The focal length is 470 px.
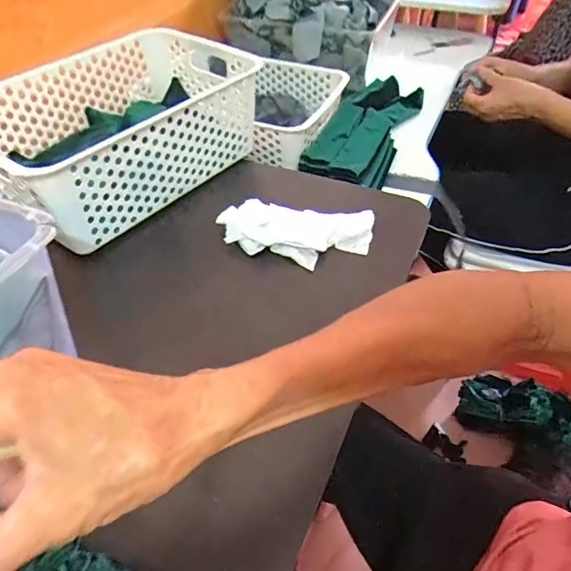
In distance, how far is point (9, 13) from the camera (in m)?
0.555

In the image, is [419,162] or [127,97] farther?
[419,162]

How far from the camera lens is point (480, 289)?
0.911 ft

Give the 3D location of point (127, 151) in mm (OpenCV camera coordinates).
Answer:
(-154, -131, 453)

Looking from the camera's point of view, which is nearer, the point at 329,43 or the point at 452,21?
the point at 329,43

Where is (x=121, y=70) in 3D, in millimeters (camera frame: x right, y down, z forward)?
(-220, -288, 624)

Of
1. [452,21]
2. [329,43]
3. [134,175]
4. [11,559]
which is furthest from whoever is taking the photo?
[452,21]

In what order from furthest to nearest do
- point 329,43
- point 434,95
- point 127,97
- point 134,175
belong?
point 434,95 > point 329,43 > point 127,97 > point 134,175

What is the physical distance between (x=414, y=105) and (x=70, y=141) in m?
0.617

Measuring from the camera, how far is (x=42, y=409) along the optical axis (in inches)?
6.79

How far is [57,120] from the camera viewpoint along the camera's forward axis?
0.584 m

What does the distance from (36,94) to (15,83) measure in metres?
0.026

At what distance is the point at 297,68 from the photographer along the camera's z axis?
2.658ft

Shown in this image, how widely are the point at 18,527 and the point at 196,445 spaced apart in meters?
0.068

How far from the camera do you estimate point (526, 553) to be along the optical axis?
0.402m

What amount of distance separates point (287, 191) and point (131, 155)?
209 mm

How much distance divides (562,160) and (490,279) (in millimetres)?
620

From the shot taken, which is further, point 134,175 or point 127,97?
point 127,97

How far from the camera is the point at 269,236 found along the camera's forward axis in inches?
18.78

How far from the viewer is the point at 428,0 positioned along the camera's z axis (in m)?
1.141

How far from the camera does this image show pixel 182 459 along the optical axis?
0.596 feet

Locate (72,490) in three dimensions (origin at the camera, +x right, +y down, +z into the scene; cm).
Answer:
(-7.7, 7.4, 16.9)

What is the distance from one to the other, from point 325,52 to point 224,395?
83.2 cm
